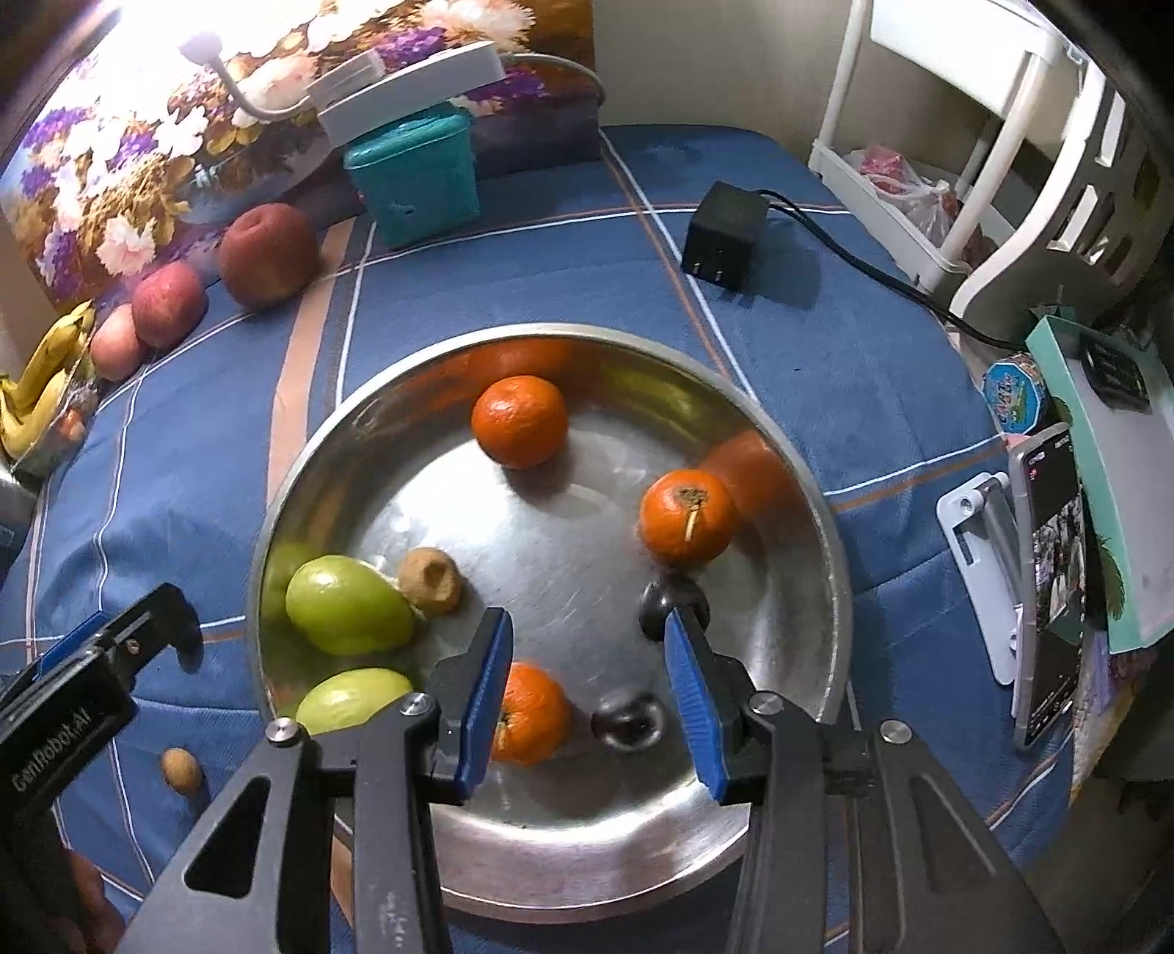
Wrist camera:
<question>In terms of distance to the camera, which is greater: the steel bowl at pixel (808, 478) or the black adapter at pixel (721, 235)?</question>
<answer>black adapter</answer>
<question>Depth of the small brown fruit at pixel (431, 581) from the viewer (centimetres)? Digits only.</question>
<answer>15.9</answer>
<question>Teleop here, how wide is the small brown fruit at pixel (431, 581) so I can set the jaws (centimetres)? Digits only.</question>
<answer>2.8</answer>
